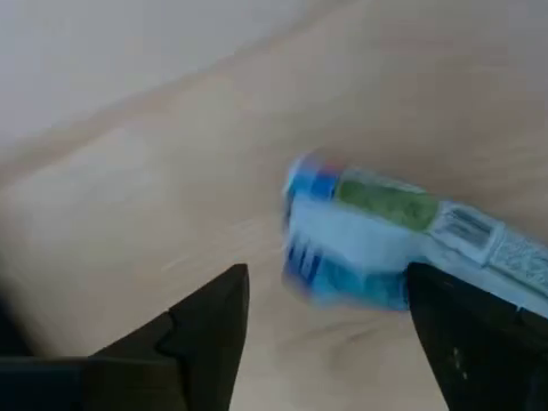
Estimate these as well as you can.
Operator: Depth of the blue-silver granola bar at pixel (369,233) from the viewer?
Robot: Roughly 4.1 inches.
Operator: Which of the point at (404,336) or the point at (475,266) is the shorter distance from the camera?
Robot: The point at (475,266).
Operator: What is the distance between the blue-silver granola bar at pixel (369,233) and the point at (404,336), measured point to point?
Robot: Roughly 2.1 inches.
